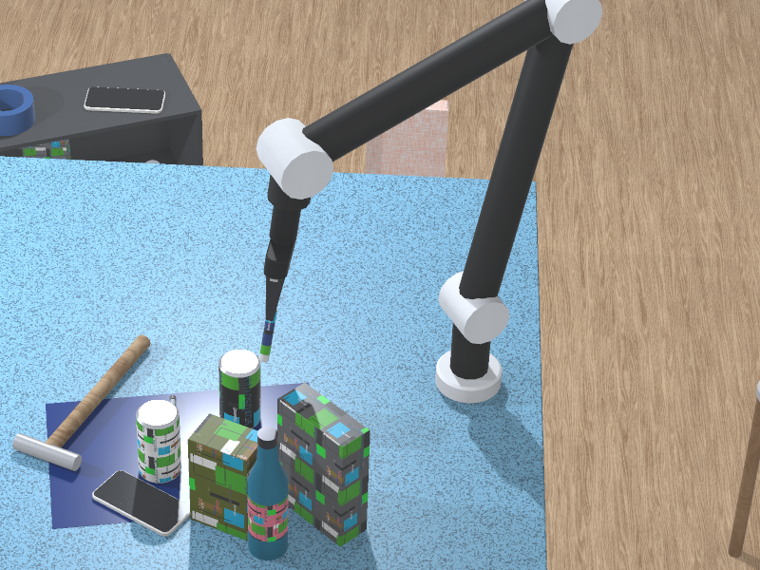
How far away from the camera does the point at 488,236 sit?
11.063 ft

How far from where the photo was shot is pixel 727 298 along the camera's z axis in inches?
201.13

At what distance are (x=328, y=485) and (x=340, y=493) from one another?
2.7 centimetres

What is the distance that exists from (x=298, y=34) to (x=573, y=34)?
284.6 cm

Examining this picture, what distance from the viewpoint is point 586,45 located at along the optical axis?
5.951 meters

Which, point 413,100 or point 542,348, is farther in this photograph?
point 542,348

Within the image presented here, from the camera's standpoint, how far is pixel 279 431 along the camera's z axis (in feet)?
10.712

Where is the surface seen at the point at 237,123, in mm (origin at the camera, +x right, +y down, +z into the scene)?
(-369, -418, 5610)

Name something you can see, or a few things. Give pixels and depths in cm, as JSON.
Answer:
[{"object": "box", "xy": [324, 463], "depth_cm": 320.7}, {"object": "can", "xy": [239, 388], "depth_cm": 341.1}]

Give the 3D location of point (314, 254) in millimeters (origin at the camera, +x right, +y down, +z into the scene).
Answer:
(-115, -55, 3836)

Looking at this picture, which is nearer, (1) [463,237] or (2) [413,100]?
(2) [413,100]

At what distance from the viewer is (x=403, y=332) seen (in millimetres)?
3677

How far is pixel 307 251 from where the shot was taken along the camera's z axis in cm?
384.2

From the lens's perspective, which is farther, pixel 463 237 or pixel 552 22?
pixel 463 237

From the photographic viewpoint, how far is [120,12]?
6.008 metres

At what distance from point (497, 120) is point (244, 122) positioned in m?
0.657

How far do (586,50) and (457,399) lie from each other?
2568 millimetres

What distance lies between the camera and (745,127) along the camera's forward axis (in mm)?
5663
